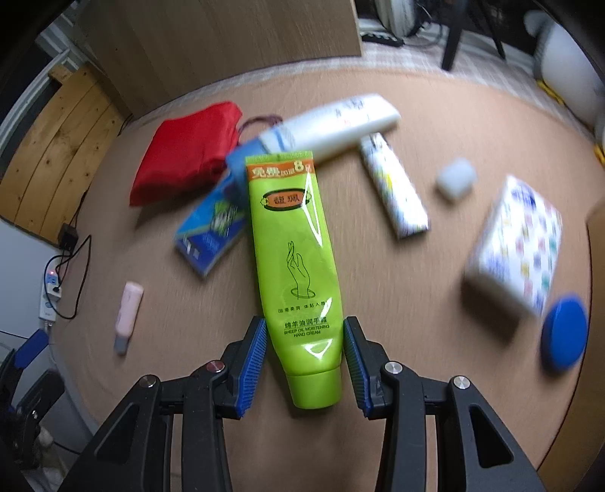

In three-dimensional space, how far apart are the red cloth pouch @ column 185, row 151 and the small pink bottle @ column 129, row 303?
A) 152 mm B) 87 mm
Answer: A) 152 mm
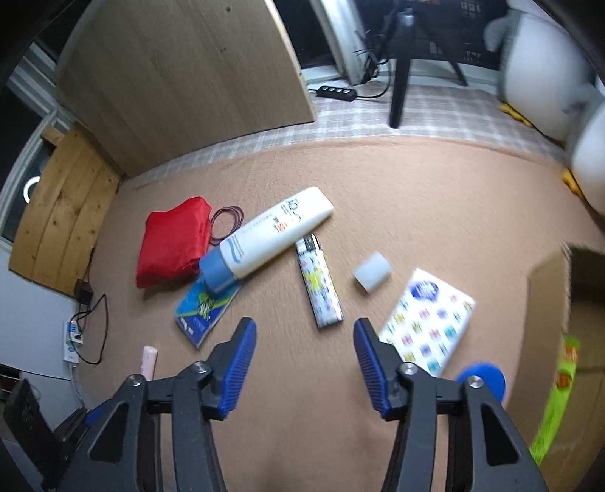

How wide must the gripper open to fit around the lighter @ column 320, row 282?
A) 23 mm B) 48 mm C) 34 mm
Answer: A) 23 mm
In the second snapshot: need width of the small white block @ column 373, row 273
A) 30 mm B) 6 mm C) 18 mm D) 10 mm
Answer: A) 30 mm
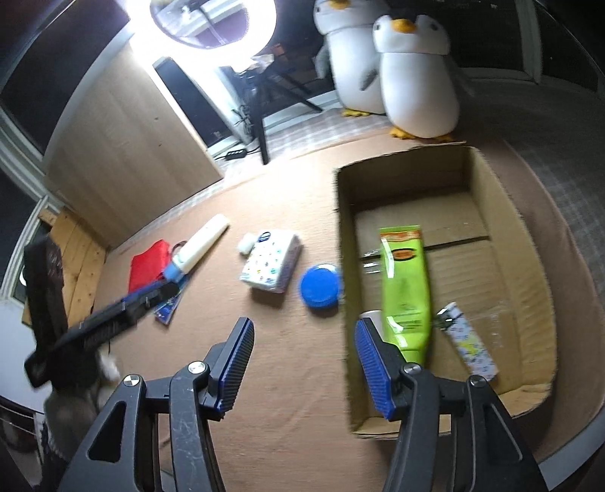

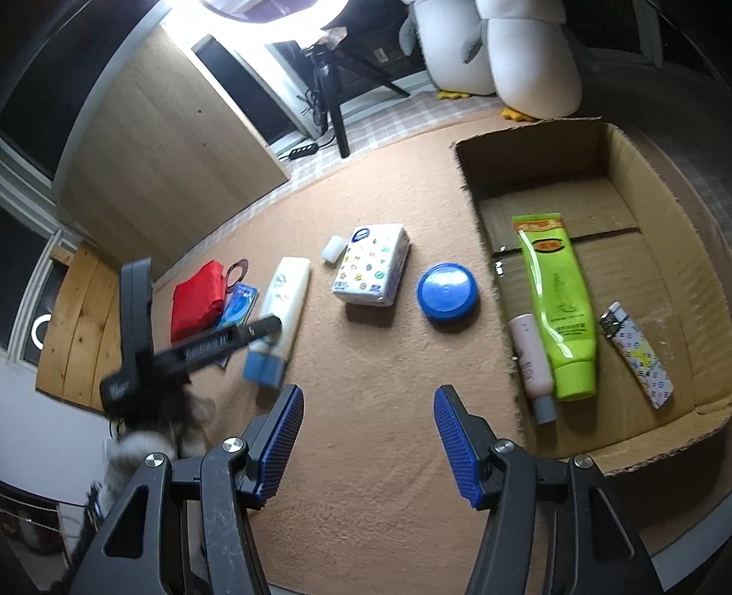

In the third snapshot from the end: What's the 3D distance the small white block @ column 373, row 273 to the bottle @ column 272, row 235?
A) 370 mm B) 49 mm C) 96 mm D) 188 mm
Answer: C) 96 mm
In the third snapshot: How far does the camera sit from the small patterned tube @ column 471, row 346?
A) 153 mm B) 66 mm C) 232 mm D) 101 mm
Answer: A) 153 mm
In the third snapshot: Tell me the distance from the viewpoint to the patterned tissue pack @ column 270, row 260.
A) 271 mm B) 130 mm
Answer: A) 271 mm
